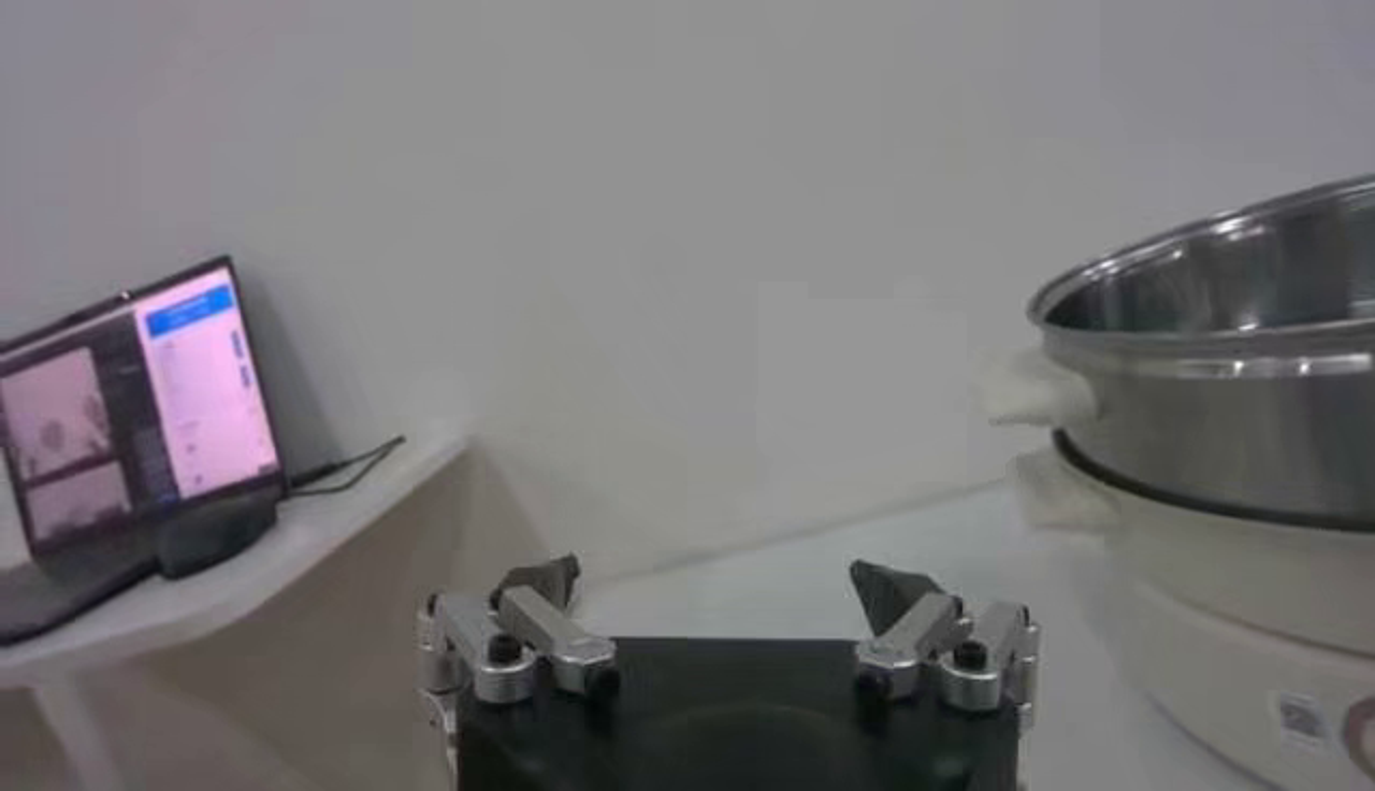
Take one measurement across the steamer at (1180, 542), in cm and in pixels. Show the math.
Actual span ≈ 28.0 cm
Opposite edges: (1180, 226), (1180, 725)
Span in the image = 725 - 226 = 499 px
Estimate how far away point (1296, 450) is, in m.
0.24
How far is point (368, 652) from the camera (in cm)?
83.8
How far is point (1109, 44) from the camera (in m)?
0.57
